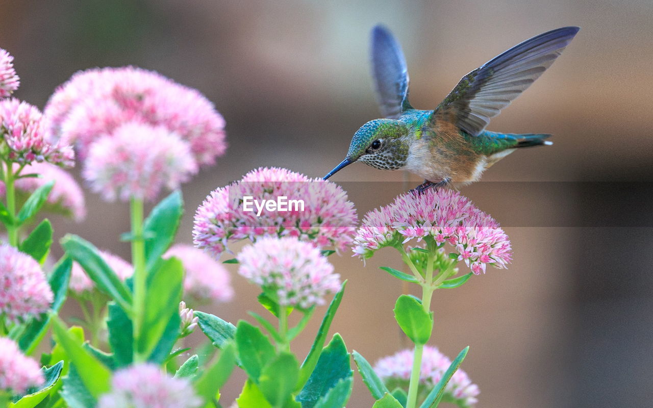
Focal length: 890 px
The green leaf at 321,337 is at a depth of 0.328 m.
Out of the sedum flower head at 136,104 and the point at 494,70, the one further from the camera is the point at 494,70.
A string stretched from the green leaf at 321,337 to the point at 284,216 would measure 0.047 m.
The point at 427,155 has a depth from the camera of 0.489 m.
The z-distance from the camera to the point at 104,126 is 0.297 m.
A string stretched from the point at 104,126 to the sedum flower head at 136,104 would measure 0.015 m.
